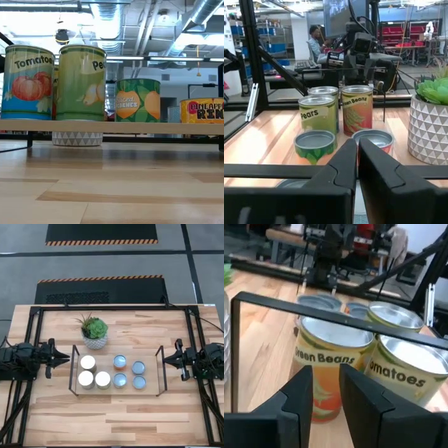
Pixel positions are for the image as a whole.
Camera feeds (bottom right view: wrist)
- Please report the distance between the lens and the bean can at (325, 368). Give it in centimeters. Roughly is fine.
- around 17 centimeters
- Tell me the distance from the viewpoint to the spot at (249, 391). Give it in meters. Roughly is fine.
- around 0.27 meters
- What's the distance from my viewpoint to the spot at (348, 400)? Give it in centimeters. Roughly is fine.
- around 9 centimeters
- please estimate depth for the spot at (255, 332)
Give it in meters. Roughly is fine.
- around 0.39 meters
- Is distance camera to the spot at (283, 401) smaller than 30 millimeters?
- no
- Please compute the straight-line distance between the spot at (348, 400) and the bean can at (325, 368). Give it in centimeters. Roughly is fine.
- around 9 centimeters
